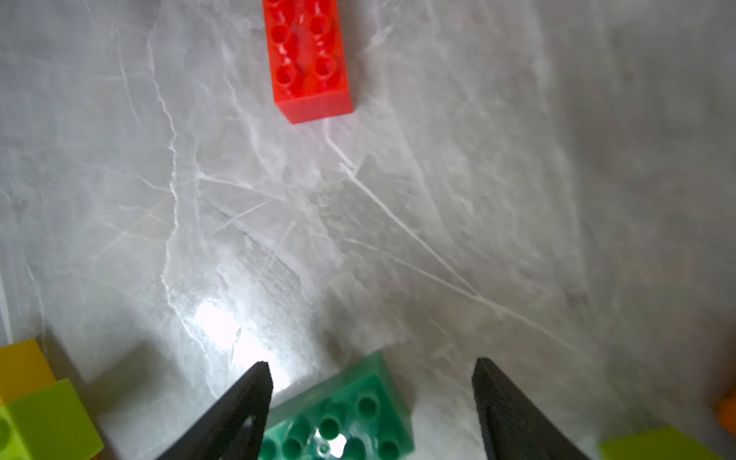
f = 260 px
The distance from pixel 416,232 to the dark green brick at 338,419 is 8 centimeters.
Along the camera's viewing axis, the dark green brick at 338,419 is 10 centimeters out.
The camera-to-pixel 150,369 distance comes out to 13 centimeters.
